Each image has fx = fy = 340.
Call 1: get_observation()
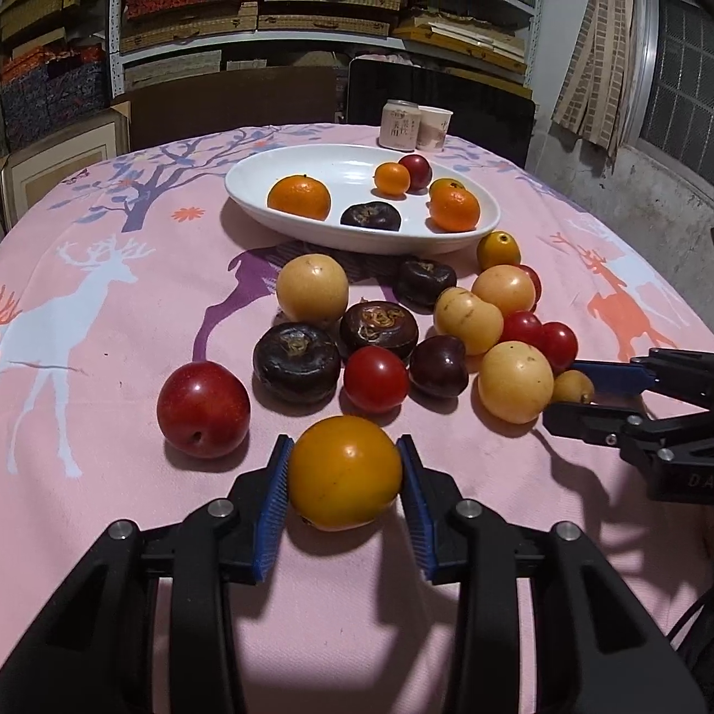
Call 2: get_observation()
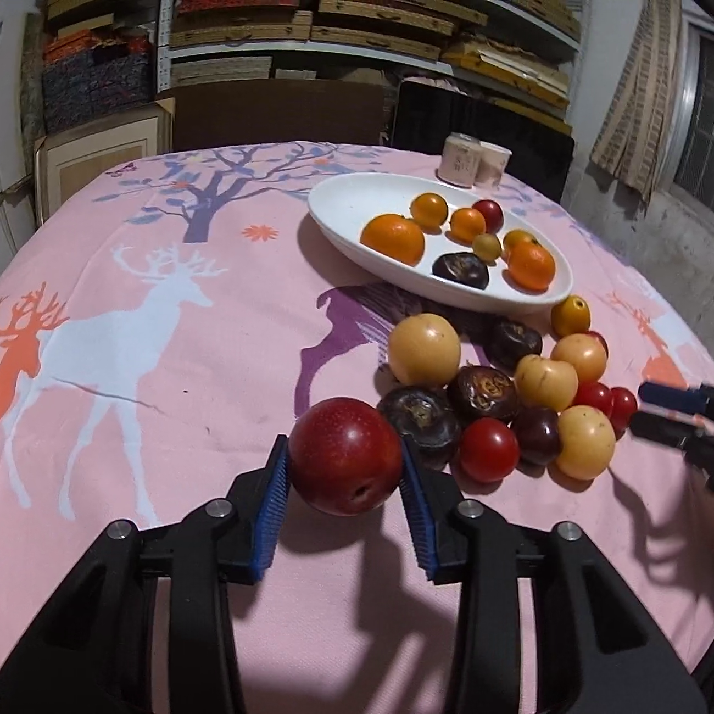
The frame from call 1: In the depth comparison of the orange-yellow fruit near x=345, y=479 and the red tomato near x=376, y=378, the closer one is the orange-yellow fruit.
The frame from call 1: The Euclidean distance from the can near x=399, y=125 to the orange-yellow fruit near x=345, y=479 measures 56 cm.
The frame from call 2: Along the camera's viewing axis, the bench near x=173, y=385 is 16 cm out.
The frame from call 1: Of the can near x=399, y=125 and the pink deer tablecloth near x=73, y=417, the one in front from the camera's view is the pink deer tablecloth.
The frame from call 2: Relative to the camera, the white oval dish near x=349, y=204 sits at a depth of 32 cm.
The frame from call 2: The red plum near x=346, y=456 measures 3 cm across.
